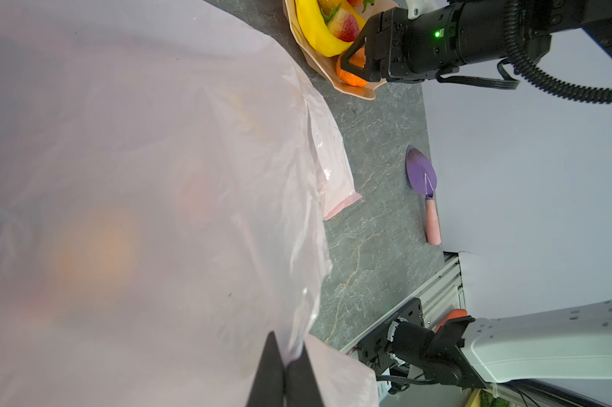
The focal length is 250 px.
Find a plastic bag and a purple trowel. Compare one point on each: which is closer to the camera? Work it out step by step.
Plastic bag: at (119, 244), depth ≈ 24.4 cm
Purple trowel: at (421, 172), depth ≈ 55.6 cm
Depths: 24.4 < 55.6
Closer to the camera: plastic bag
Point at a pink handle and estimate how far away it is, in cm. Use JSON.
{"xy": [431, 213], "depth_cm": 57.3}
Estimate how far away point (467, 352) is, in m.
0.331
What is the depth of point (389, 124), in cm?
52.9
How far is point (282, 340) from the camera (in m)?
0.085
